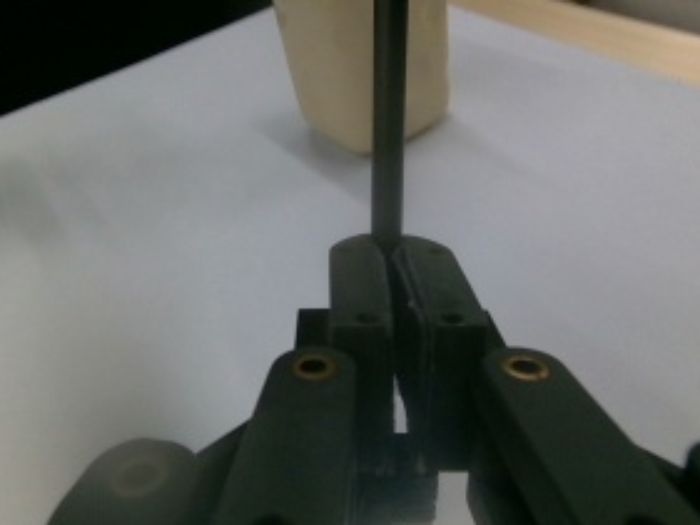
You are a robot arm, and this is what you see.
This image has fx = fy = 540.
Find the depth of pixel 80,133. Measure in centimeters. No need to be exact.
Answer: ~44 centimeters
What's the spatial distance between the cup @ 359,46 and pixel 80,133, in centimeters? No need to be exact.
Answer: ~28 centimeters
How far is the cup @ 359,46 from me, looking through this camera, in centimeters? No need to be exact.
Answer: ~29 centimeters
